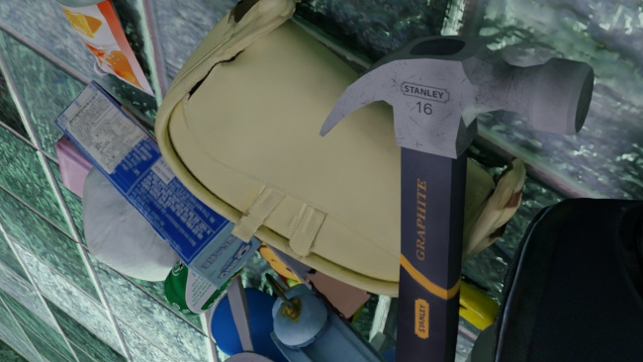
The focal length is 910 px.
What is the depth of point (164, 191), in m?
0.75
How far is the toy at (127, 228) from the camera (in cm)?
87.9
